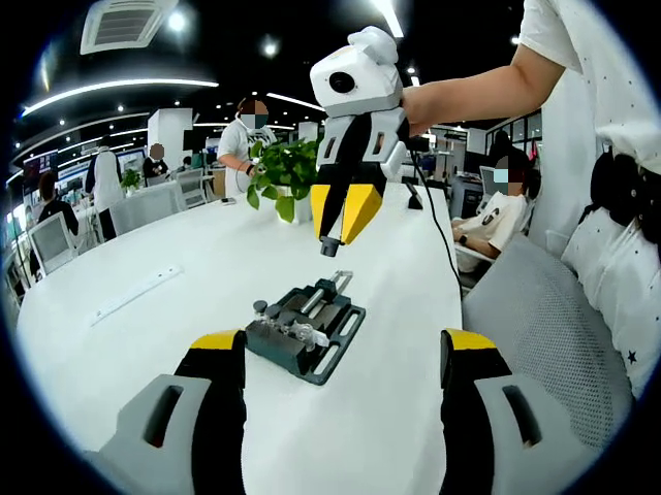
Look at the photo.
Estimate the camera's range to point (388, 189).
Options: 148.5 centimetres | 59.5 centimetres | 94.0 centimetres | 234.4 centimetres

148.5 centimetres

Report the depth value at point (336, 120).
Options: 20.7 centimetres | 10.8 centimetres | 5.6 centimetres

20.7 centimetres

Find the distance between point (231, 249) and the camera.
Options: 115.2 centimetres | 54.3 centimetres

54.3 centimetres

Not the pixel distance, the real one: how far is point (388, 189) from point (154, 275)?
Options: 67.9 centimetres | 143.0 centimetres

143.0 centimetres

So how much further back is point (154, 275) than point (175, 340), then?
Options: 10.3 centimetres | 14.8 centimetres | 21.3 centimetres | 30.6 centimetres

14.8 centimetres

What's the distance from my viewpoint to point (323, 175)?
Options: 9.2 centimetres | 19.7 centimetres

19.7 centimetres

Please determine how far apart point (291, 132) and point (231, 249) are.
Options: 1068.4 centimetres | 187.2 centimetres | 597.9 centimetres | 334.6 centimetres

597.9 centimetres

